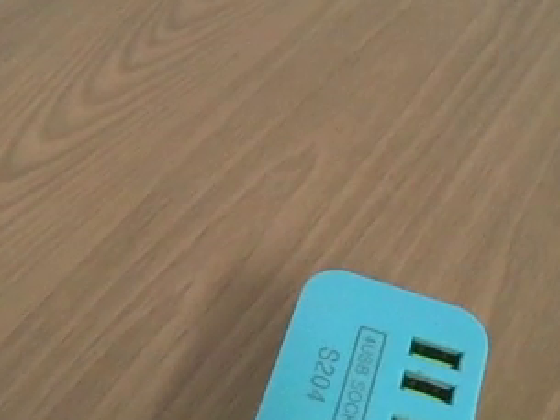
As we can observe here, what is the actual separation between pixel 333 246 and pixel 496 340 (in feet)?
0.18

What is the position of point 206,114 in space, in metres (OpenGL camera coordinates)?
(-0.026, 0.033, -0.255)

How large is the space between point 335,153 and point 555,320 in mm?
89

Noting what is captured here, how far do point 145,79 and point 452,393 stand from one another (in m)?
0.16

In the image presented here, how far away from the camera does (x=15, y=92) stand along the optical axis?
25.3 cm

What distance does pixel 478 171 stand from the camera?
0.25 m

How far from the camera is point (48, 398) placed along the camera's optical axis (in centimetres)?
19.1

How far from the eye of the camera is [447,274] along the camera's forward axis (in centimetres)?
22.7

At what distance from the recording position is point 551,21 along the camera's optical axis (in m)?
0.30

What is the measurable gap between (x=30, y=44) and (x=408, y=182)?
145 millimetres

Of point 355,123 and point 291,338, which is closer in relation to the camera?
point 291,338

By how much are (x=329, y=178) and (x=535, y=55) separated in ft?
0.34

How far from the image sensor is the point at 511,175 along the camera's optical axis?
0.25 meters

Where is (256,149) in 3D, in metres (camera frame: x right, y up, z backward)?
(-0.008, 0.020, -0.249)

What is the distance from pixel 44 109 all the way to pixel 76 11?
5.0 cm

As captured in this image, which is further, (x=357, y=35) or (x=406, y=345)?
(x=357, y=35)

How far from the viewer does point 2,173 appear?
233 millimetres

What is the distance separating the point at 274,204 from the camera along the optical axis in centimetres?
23.6

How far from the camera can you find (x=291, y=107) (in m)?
0.26

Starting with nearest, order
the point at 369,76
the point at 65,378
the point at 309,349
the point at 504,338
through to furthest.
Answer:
the point at 309,349 < the point at 65,378 < the point at 504,338 < the point at 369,76

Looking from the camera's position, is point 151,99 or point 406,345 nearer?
point 406,345

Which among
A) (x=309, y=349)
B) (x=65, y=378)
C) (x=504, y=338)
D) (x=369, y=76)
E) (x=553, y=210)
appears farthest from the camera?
(x=369, y=76)

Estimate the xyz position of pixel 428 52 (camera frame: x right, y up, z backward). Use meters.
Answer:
(0.055, 0.058, -0.284)
